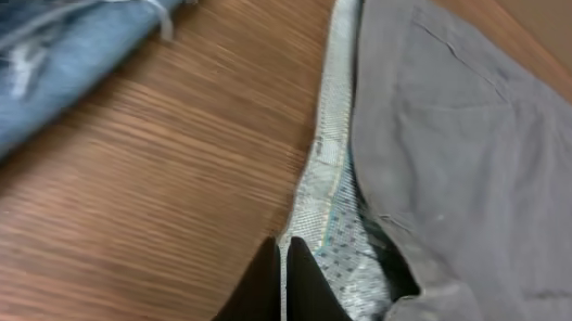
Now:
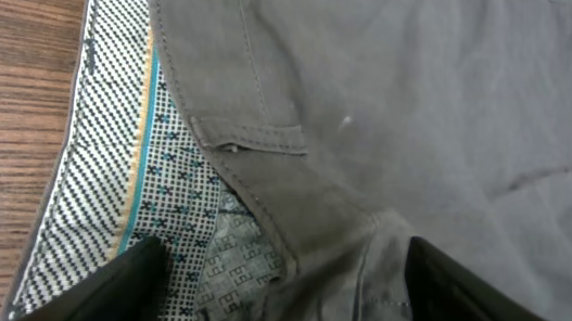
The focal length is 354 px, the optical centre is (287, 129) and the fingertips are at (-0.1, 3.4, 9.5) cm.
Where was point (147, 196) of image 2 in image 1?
[331, 233]
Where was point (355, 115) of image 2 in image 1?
[445, 215]
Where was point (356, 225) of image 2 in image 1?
[449, 282]
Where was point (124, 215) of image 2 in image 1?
[320, 240]
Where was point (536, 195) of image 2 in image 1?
[557, 308]
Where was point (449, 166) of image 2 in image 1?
[496, 266]
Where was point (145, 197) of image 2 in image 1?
[330, 234]
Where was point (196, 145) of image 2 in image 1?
[357, 210]
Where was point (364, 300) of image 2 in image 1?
out of view
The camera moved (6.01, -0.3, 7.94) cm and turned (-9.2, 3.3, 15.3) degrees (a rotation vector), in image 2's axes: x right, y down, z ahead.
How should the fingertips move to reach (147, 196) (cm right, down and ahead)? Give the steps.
In image 1: (331, 233)
Lens distortion: small
With the camera's turn undone = (331, 233) rotated by (9.2, -3.3, -15.3) degrees = (327, 162)
Disparity in x = 327 − 147 = 180 px
Pixels from centre = 327 − 287 = 40 px
Depth = (focal length × move right − pixels from centre × move ahead) ÷ disparity = (354 × 6.01 − 40 × 7.94) ÷ 180 = (2127.54 − 317.6) ÷ 180 = 1809.94 ÷ 180 = 10.1 cm
Right of the camera = (x − centre x) × depth ÷ focal length = (147 − 287) × 10.1 ÷ 354 = -4.0 cm
Down from the camera = (y − centre y) × depth ÷ focal length = (196 − 129) × 10.1 ÷ 354 = 1.9 cm
From the fingertips = (right, down, depth) − fingertips = (-4.0, 1.9, 10.1) − (-0.1, 3.4, 9.5) = (-3.9, -1.5, 0.6) cm
Between the fingers? maybe
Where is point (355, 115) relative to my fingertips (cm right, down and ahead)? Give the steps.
In image 1: (445, 215)
Lens distortion: small
With the camera's turn undone = (445, 215) rotated by (9.2, -3.3, -15.3) degrees = (428, 116)
Disparity in x = 428 − 355 = 73 px
Pixels from centre = 428 − 287 = 141 px
Depth = (focal length × move right − pixels from centre × move ahead) ÷ disparity = (354 × 6.01 − 141 × 7.94) ÷ 73 = (2127.54 − 1119.54) ÷ 73 = 1008 ÷ 73 = 13.8 cm
Right of the camera = (x − centre x) × depth ÷ focal length = (355 − 287) × 13.8 ÷ 354 = 2.7 cm
Down from the camera = (y − centre y) × depth ÷ focal length = (115 − 129) × 13.8 ÷ 354 = -0.5 cm
From the fingertips = (right, down, depth) − fingertips = (2.7, -0.5, 13.8) − (-0.1, 3.4, 9.5) = (2.8, -3.9, 4.3) cm
Between the fingers? no
